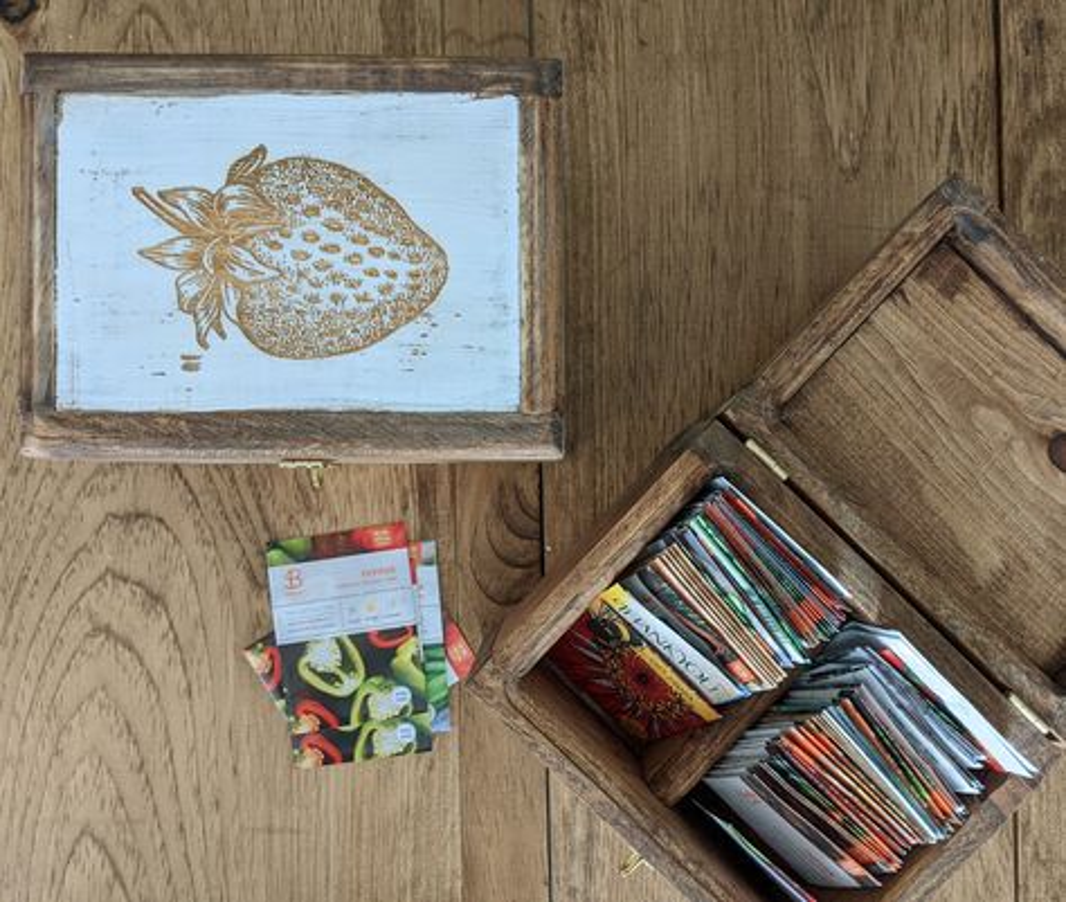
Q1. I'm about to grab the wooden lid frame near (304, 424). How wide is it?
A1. ~249mm

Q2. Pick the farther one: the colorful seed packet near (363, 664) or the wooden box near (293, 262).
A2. The colorful seed packet

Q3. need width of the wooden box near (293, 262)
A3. ~250mm

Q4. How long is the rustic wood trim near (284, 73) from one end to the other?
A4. ~255mm

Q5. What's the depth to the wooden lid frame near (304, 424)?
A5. ~915mm

